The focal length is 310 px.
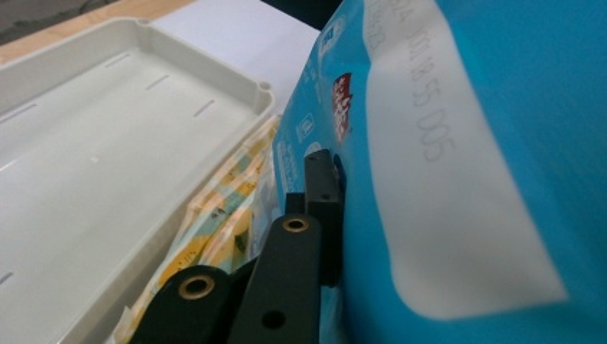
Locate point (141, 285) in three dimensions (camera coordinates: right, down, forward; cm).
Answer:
(-12.0, 8.4, 22.9)

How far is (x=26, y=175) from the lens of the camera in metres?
0.253

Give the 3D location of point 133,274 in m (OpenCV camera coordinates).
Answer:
(-0.121, 0.073, 0.221)

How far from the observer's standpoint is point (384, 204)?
0.239 ft

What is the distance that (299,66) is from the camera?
0.446m

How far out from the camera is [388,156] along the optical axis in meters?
0.075

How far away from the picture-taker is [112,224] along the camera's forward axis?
249 millimetres

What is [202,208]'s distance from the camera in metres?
0.247

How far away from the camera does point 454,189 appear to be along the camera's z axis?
0.200ft

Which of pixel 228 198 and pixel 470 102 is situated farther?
pixel 228 198

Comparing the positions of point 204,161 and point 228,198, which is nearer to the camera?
point 228,198

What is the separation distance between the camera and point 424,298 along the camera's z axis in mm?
61

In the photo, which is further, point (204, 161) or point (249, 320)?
point (204, 161)

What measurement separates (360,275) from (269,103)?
0.925 ft

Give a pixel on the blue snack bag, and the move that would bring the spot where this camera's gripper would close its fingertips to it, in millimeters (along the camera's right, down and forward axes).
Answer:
(458, 144), offset (22, -8, -49)

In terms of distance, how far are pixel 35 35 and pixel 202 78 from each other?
21.6cm

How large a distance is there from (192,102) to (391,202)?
32.5 cm

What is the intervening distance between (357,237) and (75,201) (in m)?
0.265
